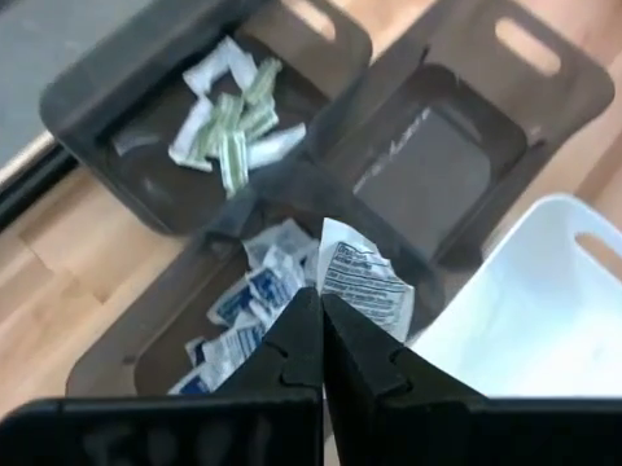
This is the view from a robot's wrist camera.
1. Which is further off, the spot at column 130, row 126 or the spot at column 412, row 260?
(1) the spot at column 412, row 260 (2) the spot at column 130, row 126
2
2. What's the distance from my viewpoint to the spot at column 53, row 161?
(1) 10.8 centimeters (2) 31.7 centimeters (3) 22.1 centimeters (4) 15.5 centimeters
2
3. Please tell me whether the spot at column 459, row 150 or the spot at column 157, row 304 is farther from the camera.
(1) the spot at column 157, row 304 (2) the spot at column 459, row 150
2
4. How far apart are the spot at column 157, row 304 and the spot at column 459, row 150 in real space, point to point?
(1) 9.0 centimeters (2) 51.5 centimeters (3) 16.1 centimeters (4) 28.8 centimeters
4
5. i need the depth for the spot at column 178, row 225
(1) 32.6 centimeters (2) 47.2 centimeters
1
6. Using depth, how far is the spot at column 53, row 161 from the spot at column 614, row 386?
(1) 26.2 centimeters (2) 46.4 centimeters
2
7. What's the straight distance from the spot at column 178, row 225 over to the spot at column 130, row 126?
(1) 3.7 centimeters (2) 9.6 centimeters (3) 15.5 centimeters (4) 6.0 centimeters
2
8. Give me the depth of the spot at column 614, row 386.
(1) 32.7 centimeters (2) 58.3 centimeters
1
